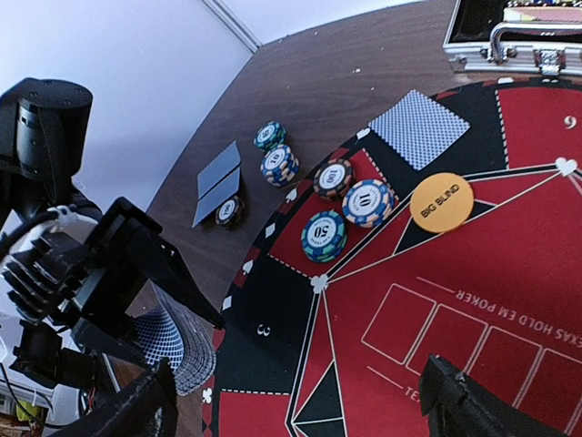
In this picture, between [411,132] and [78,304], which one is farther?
[411,132]

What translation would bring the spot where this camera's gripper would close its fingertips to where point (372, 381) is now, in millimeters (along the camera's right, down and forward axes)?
(48, 51, 83)

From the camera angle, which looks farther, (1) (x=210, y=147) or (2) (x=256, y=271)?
(1) (x=210, y=147)

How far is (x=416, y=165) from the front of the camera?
235 millimetres

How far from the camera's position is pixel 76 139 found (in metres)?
0.17

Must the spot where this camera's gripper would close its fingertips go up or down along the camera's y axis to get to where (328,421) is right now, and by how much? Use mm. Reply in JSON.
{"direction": "down", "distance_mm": 84}

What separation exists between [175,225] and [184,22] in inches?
18.78

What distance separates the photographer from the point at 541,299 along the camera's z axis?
135mm

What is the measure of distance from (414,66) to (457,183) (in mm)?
175

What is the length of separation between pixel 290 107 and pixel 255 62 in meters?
0.28

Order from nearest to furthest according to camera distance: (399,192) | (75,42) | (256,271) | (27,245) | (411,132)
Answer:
(27,245), (399,192), (411,132), (256,271), (75,42)

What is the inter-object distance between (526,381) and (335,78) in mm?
386

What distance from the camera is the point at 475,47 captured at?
0.719 feet

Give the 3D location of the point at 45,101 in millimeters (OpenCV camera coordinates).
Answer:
(-158, -72, 141)

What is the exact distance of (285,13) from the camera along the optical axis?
557 millimetres

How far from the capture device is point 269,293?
26.5 cm

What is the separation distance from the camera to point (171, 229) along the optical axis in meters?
0.44

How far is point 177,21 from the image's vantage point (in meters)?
0.56

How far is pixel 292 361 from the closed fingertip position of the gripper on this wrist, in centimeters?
13.7

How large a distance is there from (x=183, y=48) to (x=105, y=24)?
0.19m

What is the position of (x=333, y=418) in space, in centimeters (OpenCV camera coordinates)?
(2.5, 13.5, 17.6)

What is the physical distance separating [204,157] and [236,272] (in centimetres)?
26.9

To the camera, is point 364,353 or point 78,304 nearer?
point 78,304

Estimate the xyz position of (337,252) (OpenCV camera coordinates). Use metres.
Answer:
(0.033, 0.029, 0.240)

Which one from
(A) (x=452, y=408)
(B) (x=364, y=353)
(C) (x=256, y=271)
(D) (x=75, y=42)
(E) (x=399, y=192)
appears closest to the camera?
(A) (x=452, y=408)

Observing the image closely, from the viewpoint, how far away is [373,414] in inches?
6.40

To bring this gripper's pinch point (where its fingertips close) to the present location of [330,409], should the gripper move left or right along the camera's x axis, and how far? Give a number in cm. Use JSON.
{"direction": "right", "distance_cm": 2.2}
